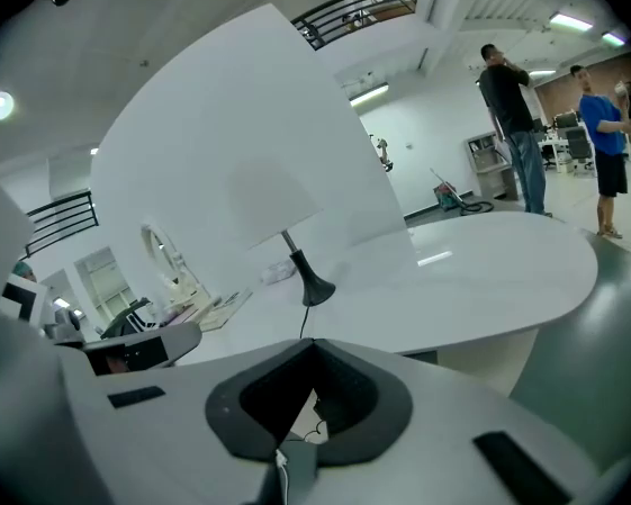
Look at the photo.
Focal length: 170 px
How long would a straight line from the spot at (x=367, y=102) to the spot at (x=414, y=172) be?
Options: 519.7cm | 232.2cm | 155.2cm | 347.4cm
155.2cm
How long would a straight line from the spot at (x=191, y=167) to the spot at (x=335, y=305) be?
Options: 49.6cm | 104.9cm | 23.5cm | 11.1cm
104.9cm
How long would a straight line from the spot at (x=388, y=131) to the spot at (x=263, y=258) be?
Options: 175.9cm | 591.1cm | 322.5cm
322.5cm
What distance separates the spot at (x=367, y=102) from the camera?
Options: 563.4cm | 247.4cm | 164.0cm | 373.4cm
247.4cm
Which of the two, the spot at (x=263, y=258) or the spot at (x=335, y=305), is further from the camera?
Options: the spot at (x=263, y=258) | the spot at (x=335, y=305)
the spot at (x=263, y=258)
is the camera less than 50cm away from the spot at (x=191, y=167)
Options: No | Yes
No
